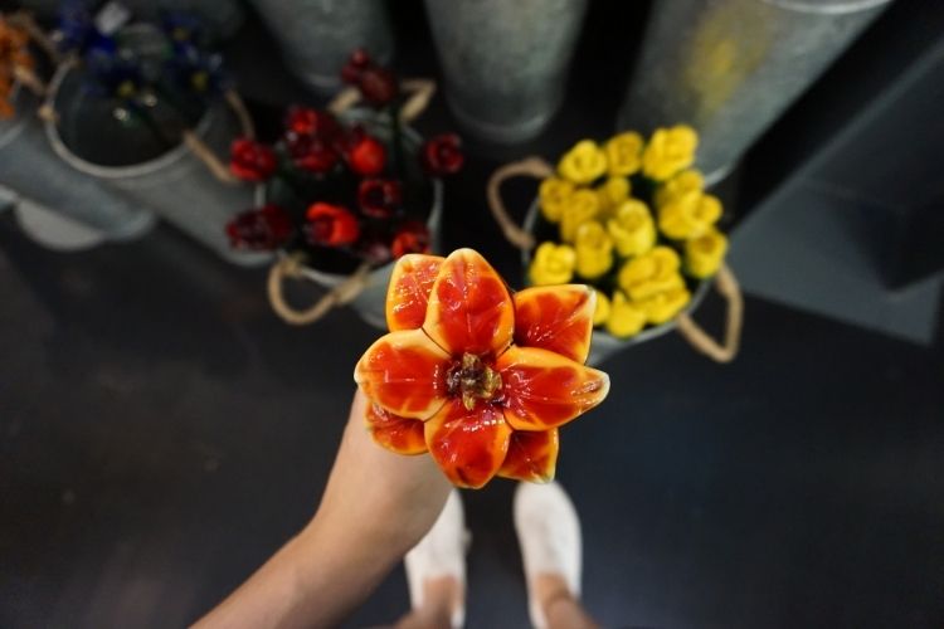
Measured from the camera, the galvanized metal bucket near (601,336) is 746 mm away.
Between the spot at pixel (609,472) and the metal vase near (164,174), the one closer to the camera is the metal vase near (164,174).
The actual distance between the metal vase near (164,174) and the bouquet of yellow glass flower near (627,233) is close to 454 mm.
The spot at pixel (796,359) sits 1021 mm from the camera.
The estimated depth of the bouquet of yellow glass flower near (627,233) from the camera is 693 mm.
The spot at pixel (500,250) appears at a camera distance of 1041 mm.
